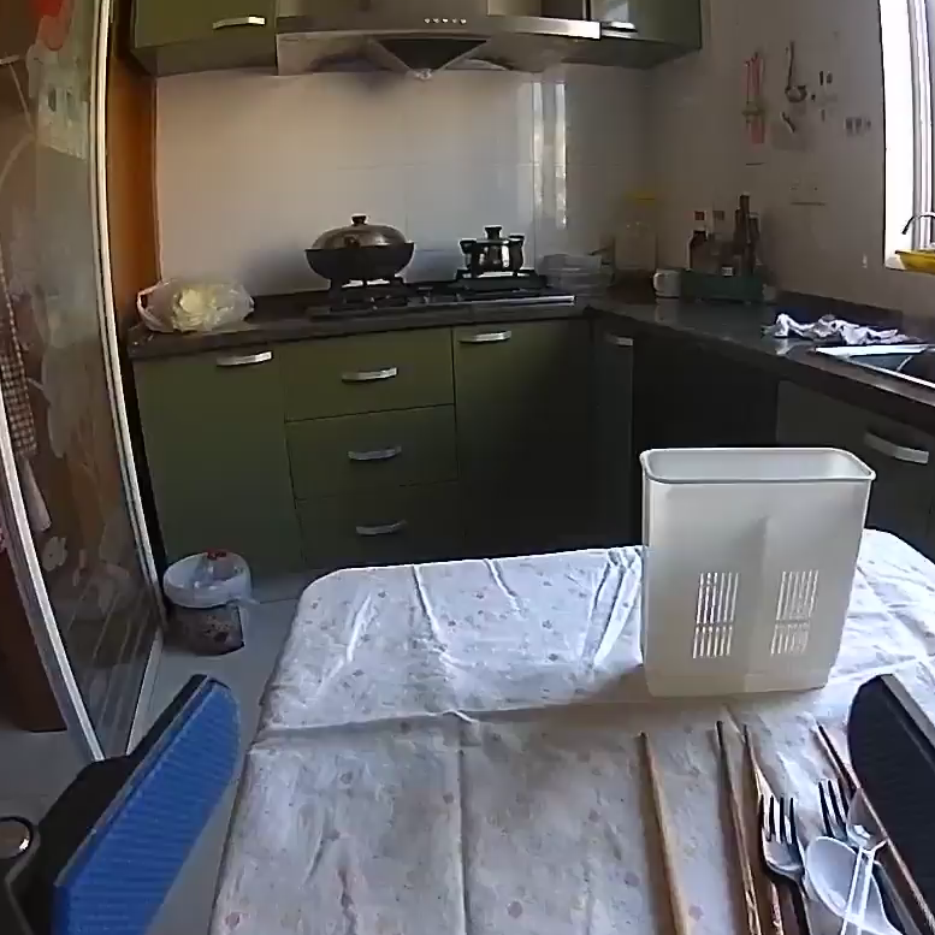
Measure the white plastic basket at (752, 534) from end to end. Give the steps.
Physical span ≈ 16.8 cm
Opposite edges: (756, 448), (758, 692)
Apparent span = √((758 − 756)² + (692 − 448)²) = 244 px
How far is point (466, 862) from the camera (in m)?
0.349
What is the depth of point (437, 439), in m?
2.074
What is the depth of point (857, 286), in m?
1.794
